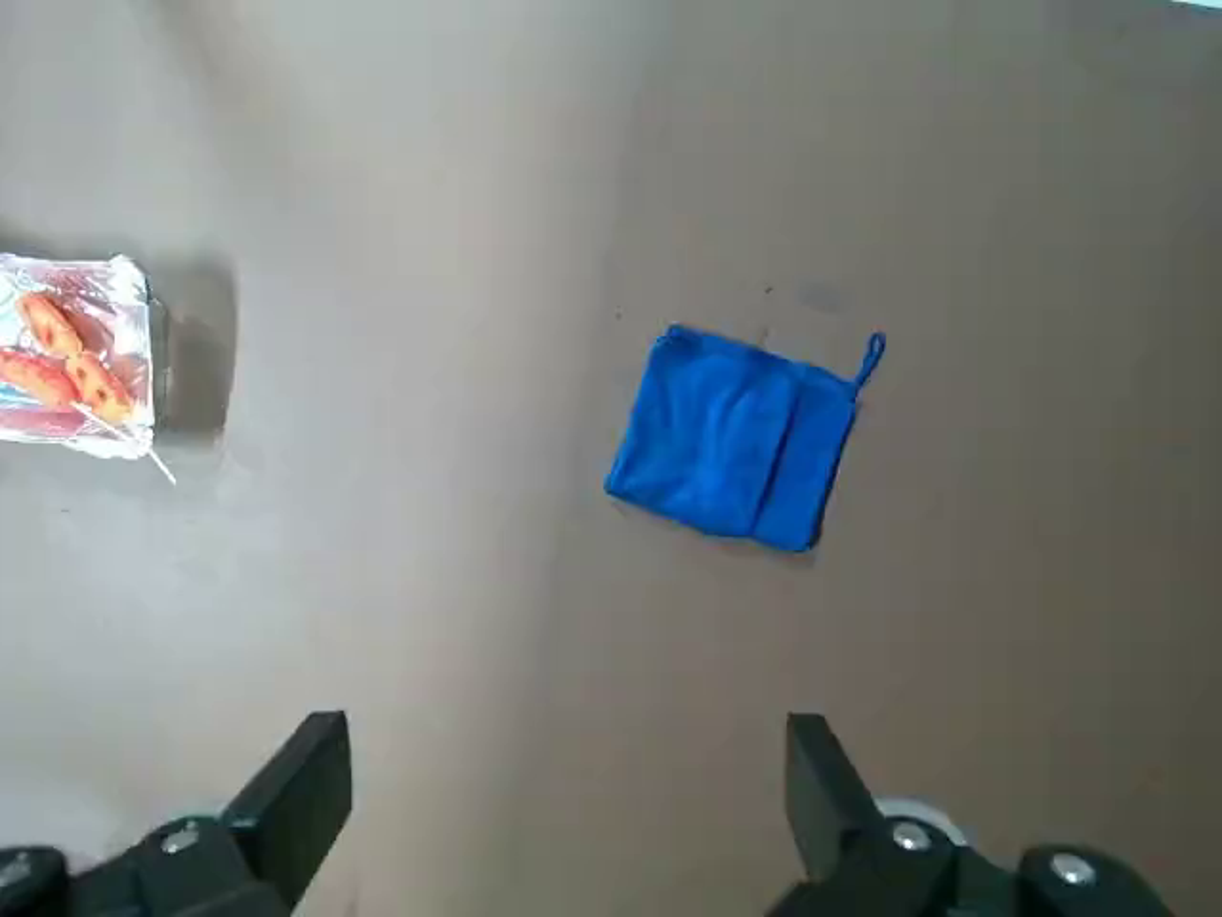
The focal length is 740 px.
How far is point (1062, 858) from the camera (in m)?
0.10
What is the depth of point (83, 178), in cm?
60.4
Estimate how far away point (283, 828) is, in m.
0.11
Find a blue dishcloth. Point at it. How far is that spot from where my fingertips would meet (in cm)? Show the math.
Where the fingertips would meet: pixel (573, 720), depth ≈ 15.6 cm
Blue dishcloth: pixel (739, 428), depth ≈ 59.1 cm
Ahead = object depth - fingertip depth = 59.1 - 15.6 = 43.5 cm
Right of the fingertips ≈ 10.9 cm
Down from the fingertips ≈ -8.1 cm
Distance = sqrt(ahead^2 + right^2 + down^2) = sqrt(43.5^2 + 10.9^2 + (-8.1)^2) = 45.6 cm
